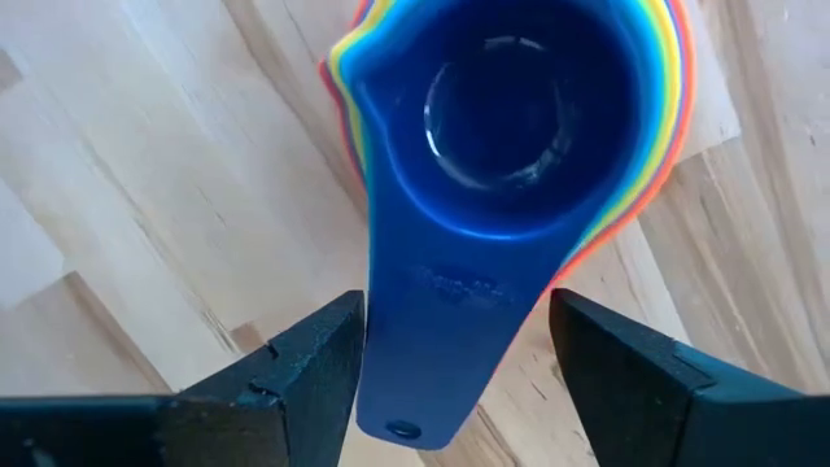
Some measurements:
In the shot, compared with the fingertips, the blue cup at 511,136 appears higher.
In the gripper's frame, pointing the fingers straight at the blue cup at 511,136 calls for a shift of 0.4 inches right and 1.7 inches up.
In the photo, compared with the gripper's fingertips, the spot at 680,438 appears lower.
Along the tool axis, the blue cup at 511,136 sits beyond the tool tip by 0.4 inches.
